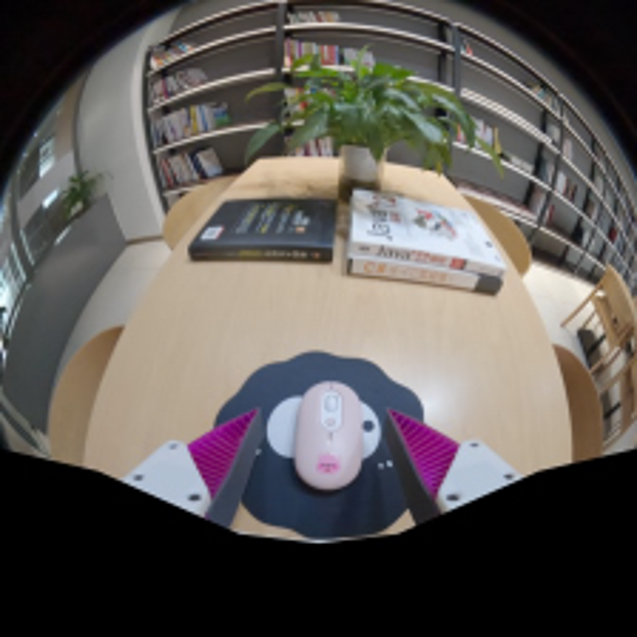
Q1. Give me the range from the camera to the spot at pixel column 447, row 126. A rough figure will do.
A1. 103 cm

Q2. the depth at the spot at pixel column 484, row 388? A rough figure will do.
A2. 25 cm

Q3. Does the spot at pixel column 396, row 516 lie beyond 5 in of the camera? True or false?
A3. true

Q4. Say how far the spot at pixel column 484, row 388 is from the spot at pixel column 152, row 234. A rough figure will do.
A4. 256 cm

